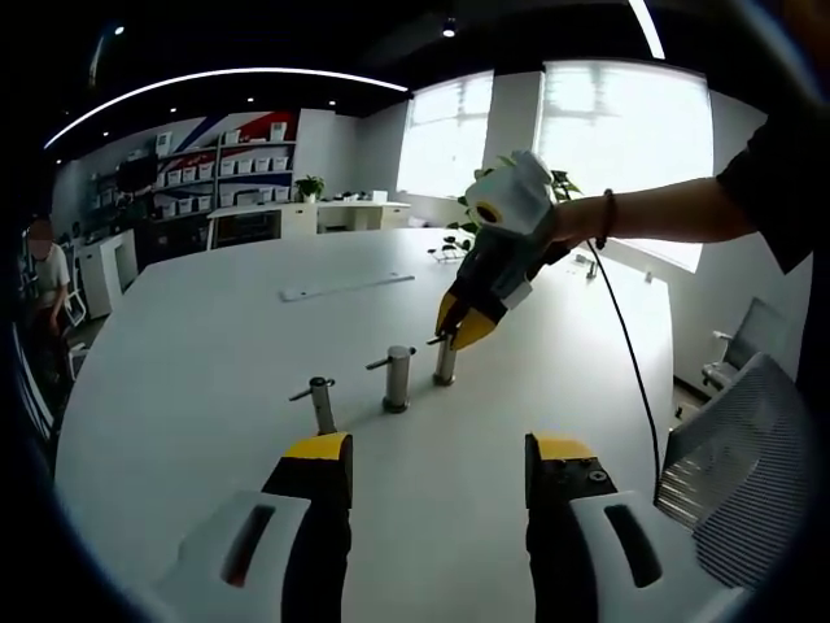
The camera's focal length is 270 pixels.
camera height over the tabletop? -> 0.198 m.
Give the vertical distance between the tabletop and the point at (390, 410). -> 0.000 m.
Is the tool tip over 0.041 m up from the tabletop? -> Yes.
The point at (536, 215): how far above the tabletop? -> 0.193 m.
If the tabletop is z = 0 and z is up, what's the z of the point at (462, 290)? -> 0.103 m.
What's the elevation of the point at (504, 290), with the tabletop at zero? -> 0.118 m.
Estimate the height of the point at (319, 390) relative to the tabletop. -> 0.060 m.
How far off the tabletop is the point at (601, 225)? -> 0.201 m.
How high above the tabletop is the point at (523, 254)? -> 0.153 m.
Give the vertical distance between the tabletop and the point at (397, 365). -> 0.056 m.
